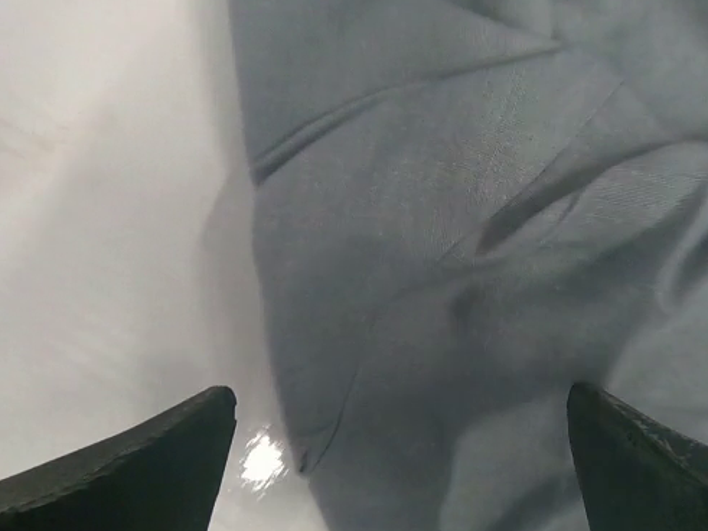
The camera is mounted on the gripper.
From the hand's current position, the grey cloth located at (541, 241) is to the right.
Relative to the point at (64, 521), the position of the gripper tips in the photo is higher.
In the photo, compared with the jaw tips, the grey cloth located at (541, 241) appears higher.
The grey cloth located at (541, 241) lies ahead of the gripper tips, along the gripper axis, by 5.5 centimetres.
